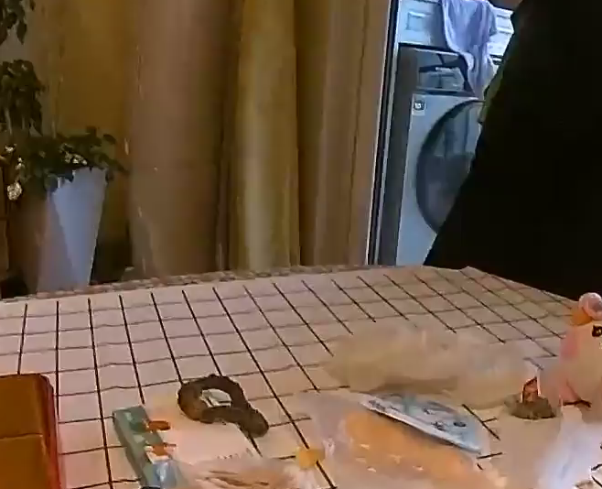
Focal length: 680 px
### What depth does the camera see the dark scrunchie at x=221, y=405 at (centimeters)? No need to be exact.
approx. 51 centimeters

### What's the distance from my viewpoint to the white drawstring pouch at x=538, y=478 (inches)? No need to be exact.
approx. 17 inches

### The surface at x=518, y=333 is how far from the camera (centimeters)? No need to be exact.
approx. 74 centimeters

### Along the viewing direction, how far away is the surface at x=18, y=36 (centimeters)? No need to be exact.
approx. 176 centimeters

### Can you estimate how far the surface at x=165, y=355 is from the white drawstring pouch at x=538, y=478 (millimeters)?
approx. 384 millimeters

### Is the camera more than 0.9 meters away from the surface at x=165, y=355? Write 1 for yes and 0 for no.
0

